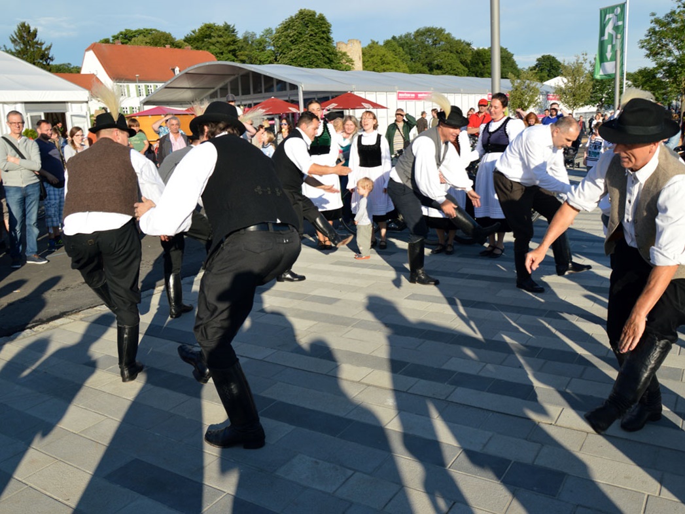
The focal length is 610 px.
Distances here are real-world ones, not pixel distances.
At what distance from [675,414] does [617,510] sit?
1149mm

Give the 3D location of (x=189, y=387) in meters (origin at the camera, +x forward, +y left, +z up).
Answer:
(4.48, 1.12, -0.95)

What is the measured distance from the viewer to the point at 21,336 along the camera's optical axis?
19.1 ft

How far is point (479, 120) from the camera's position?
1305 cm

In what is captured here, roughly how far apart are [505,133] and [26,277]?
263 inches

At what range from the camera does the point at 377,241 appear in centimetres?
946

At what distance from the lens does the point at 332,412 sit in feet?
13.0

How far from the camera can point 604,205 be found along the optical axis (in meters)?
4.73

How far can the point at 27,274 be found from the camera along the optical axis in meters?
8.46

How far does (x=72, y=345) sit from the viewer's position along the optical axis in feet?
18.1

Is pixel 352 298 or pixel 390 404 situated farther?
pixel 352 298

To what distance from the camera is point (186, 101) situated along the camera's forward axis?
37.1 meters

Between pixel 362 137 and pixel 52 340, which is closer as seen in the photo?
pixel 52 340

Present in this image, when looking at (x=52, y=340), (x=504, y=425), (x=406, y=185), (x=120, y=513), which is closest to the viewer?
(x=120, y=513)

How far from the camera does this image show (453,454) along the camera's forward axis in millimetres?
3358

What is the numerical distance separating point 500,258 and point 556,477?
508cm

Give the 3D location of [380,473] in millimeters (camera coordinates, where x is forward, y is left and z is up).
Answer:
(3231, -201, -1142)

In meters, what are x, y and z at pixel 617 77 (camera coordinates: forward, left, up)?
(14.57, -6.62, 4.31)

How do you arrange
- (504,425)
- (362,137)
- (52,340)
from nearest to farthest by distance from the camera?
1. (504,425)
2. (52,340)
3. (362,137)

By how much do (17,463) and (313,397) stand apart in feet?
5.90

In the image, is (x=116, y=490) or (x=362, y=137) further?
(x=362, y=137)

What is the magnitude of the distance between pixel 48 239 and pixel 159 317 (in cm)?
572

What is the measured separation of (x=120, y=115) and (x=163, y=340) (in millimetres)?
1981
